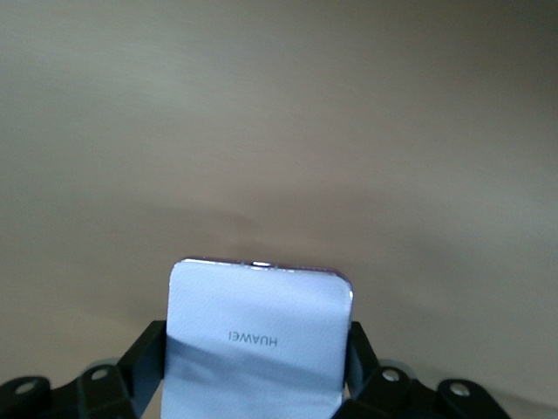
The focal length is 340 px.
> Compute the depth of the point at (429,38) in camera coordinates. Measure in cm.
Around 20.2 centimetres
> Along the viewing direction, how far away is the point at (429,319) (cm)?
Around 23.3 centimetres
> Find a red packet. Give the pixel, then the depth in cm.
I don't see any red packet in this image.
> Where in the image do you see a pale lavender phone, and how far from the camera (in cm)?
(256,345), 13.3 centimetres
